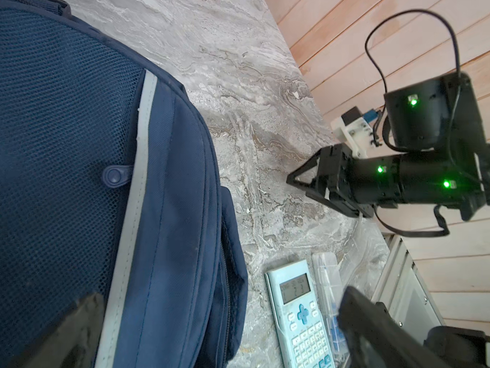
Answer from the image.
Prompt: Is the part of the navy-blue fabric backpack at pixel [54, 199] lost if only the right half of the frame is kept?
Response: yes

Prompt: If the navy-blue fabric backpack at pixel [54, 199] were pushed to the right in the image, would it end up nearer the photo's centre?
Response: yes

